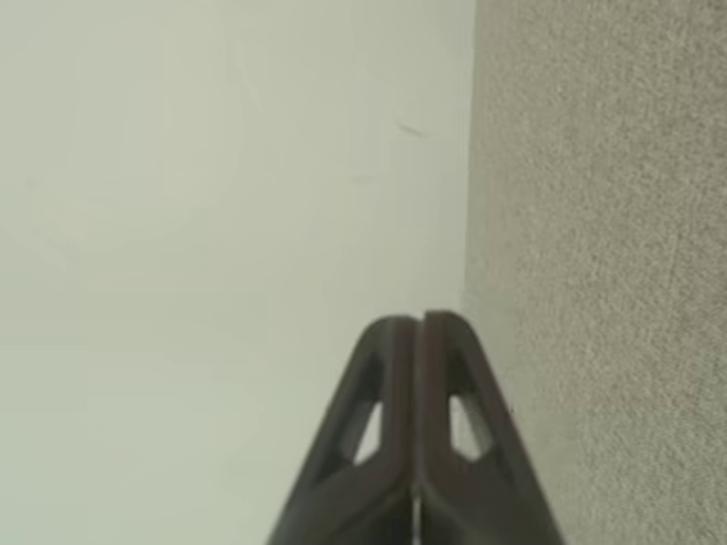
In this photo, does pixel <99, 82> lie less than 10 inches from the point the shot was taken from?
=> no
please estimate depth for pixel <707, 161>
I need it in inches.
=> 8.0 inches
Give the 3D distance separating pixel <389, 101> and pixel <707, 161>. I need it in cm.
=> 38.1 centimeters
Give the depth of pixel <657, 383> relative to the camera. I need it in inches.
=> 9.2 inches
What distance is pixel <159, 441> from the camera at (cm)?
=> 67.6 centimeters
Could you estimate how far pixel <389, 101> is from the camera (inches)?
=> 22.4 inches
